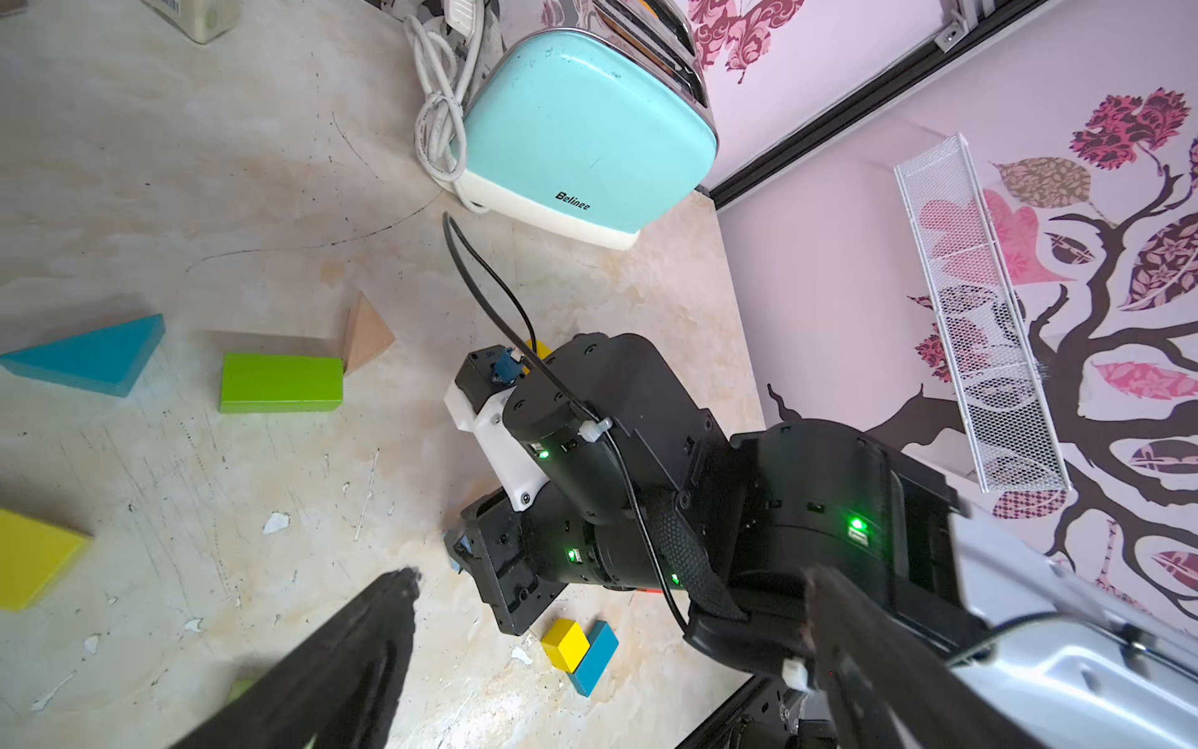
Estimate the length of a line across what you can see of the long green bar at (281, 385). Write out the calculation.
Real size ~ 3.2 cm
Edge pixels: (281, 356), (281, 412)
Apparent size = 412 - 356 = 56 px
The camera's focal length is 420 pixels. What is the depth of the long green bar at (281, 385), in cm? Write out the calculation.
Distance from the camera = focal length * real size / apparent size = 420 * 3.2 / 56 = 24.0 cm
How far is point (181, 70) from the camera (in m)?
0.287
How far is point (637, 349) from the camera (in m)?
0.169
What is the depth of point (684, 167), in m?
0.431
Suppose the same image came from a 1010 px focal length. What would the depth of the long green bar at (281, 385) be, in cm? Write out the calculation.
Distance from the camera = focal length * real size / apparent size = 1010 * 3.2 / 56 = 57.7 cm
